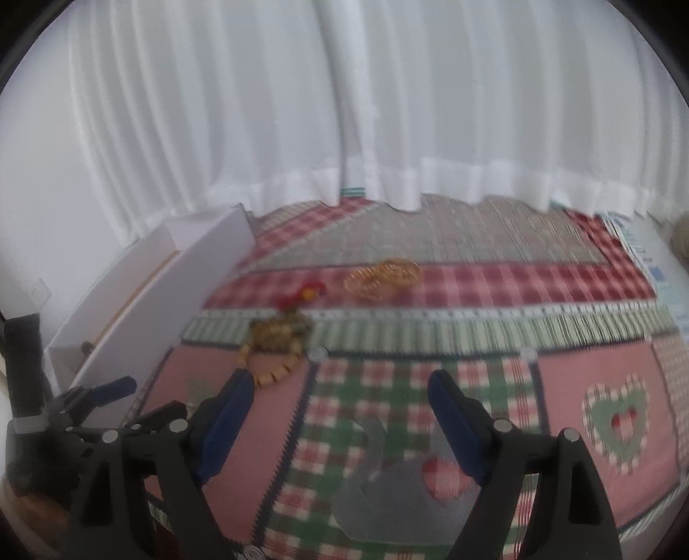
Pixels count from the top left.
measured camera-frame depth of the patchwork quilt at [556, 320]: 254 millimetres.
